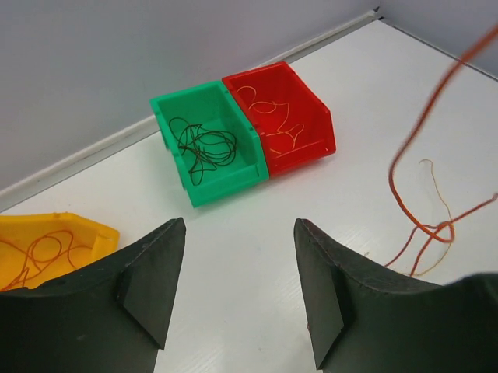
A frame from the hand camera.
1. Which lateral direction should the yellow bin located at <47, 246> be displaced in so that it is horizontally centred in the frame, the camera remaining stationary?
right
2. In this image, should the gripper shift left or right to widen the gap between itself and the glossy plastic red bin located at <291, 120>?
left
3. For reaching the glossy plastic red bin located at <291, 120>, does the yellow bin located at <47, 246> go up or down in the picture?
up
